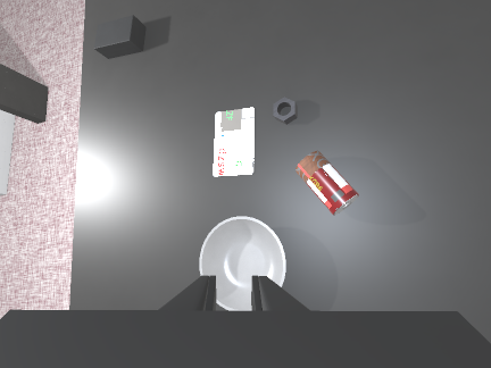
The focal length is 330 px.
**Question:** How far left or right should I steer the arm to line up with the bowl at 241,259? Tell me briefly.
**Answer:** About 0.8 centimetres right.

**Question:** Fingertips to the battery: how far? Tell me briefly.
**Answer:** About 22.9 centimetres straight-line.

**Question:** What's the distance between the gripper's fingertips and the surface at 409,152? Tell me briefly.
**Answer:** About 28.5 centimetres.

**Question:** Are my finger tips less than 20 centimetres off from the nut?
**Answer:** nope

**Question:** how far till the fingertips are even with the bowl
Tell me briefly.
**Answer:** Close to 23.6 centimetres.

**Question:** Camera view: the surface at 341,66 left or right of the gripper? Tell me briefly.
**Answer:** Right, I think.

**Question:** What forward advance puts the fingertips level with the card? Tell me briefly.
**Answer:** Around 30.4 centimetres forward.

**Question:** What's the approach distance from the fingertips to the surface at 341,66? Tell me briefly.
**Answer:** Roughly 29.2 centimetres.

